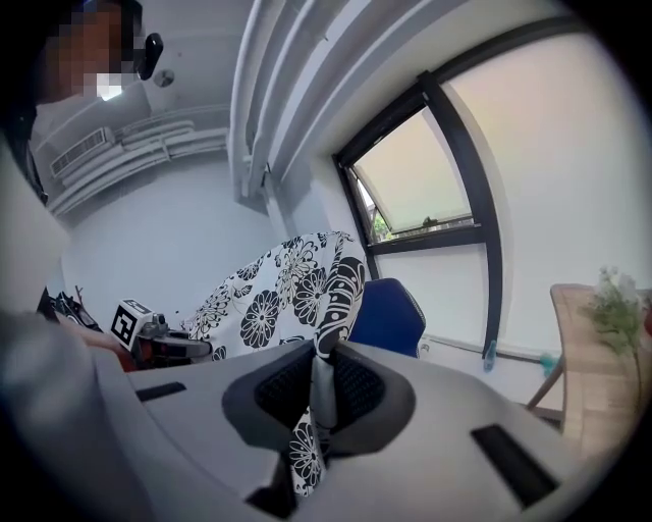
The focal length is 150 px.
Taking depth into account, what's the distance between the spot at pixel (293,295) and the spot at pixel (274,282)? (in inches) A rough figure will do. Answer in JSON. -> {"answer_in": 2}
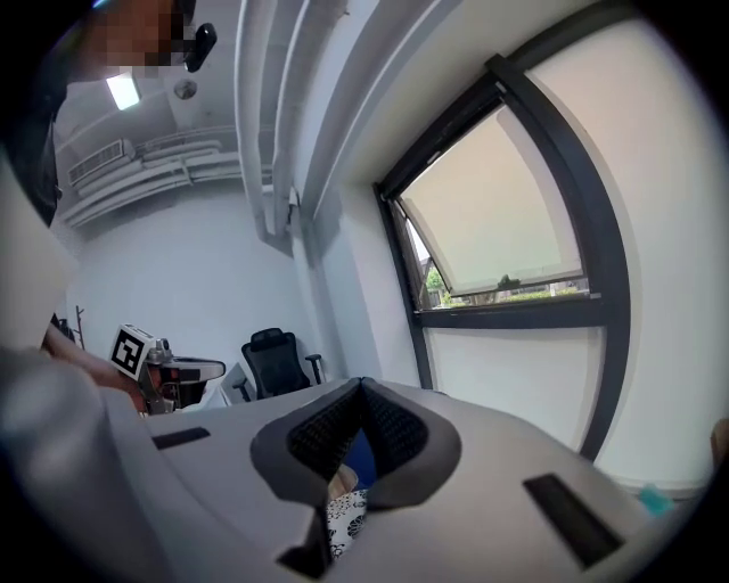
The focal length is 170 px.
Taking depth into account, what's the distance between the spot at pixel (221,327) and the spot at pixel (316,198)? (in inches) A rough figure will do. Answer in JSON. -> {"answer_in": 58}
